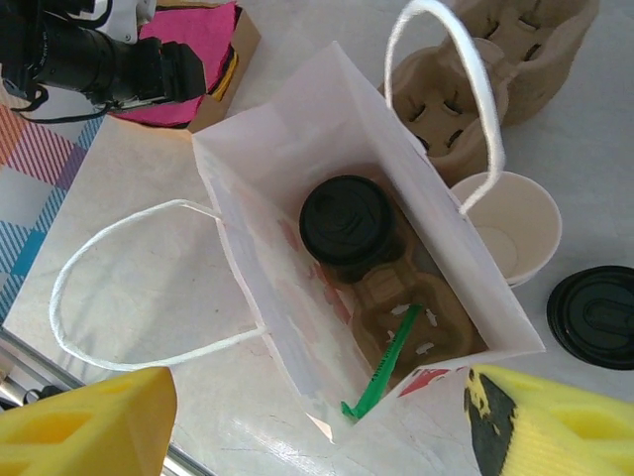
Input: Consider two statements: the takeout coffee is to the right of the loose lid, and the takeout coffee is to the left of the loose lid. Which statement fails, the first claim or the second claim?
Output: the first claim
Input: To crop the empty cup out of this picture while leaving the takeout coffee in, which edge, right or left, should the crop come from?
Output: right
